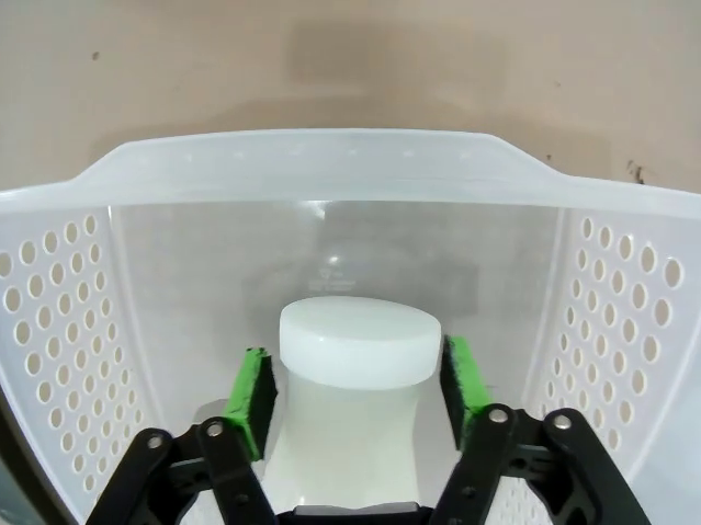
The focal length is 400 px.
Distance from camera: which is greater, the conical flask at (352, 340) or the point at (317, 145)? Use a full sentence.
Between the conical flask at (352, 340) and the point at (317, 145), the more distant from the lens is the conical flask at (352, 340).

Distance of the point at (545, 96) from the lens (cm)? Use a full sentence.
The estimated depth of the point at (545, 96) from the camera is 12.7 centimeters.

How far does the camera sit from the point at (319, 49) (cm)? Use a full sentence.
The depth of the point at (319, 49) is 12.6 centimeters.

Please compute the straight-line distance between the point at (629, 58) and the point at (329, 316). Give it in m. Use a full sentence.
The point at (329, 316) lies at a distance from the point at (629, 58) of about 0.158 meters.

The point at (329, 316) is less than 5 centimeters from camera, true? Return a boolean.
False

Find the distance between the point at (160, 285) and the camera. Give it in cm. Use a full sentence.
The point at (160, 285) appears at a camera distance of 15.6 centimeters.

